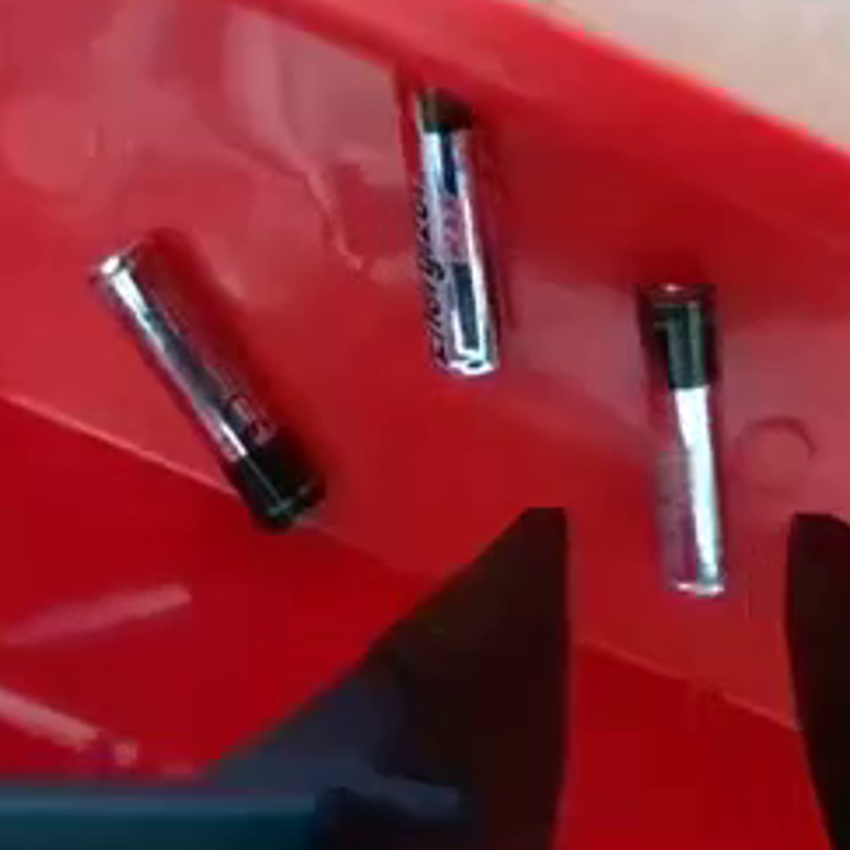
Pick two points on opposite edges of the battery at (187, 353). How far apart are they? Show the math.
Actual span: about 4.2 cm
Opposite edges: (118, 254), (300, 515)
Apparent span = sqrt((300 - 118)^2 + (515 - 254)^2) = 318 px
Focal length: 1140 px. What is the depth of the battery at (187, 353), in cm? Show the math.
Distance = focal length * actual span / apparent span = 1140 * 4.2 / 318 = 15.1 cm
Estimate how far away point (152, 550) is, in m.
0.146
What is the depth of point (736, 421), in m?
0.155
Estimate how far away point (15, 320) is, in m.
0.158
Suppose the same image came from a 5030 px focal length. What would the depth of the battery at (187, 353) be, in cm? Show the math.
Distance = focal length * actual span / apparent span = 5030 * 4.2 / 318 = 66.4 cm
